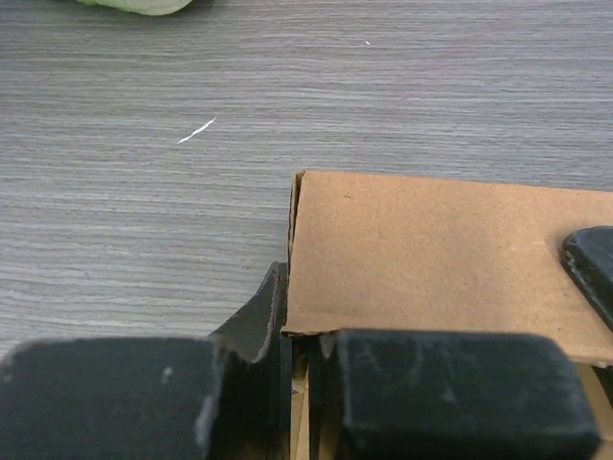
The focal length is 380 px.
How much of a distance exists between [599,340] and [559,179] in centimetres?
13.8

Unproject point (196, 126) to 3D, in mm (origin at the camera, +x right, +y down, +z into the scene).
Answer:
(-64, -61, 216)

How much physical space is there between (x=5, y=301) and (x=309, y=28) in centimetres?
23.0

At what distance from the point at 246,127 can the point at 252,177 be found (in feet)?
0.102

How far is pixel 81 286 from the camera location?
196mm

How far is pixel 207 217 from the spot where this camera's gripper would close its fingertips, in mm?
76

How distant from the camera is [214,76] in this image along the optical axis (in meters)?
0.224

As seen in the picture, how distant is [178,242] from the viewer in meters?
0.198

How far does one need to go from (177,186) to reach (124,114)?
61mm

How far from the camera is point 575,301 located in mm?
81

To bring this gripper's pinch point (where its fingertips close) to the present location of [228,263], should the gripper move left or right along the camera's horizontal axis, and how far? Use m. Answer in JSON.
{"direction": "left", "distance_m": 0.037}

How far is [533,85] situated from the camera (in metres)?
0.202

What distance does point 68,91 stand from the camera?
0.232m

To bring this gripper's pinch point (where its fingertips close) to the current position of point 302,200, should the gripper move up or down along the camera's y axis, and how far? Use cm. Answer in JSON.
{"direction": "up", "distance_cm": 2.7}

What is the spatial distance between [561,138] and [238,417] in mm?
216

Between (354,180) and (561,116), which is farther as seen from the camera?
(561,116)

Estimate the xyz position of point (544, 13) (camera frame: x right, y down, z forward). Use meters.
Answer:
(0.136, -0.125, 0.213)

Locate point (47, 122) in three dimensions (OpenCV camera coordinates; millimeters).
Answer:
(-159, -67, 227)

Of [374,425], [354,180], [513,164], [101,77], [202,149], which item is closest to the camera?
[374,425]

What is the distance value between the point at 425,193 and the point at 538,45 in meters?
0.175

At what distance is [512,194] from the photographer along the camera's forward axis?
0.317 feet

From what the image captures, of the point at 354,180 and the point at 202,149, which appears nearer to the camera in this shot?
the point at 354,180

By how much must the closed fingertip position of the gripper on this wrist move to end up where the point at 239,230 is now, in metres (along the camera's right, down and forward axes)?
(-0.032, -0.019, 0.047)

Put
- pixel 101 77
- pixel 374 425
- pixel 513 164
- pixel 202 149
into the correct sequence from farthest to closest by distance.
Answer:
pixel 101 77 → pixel 202 149 → pixel 513 164 → pixel 374 425

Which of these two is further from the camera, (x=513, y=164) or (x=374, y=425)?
(x=513, y=164)

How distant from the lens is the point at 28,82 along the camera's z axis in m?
0.237

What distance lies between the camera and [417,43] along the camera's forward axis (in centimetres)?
21.7
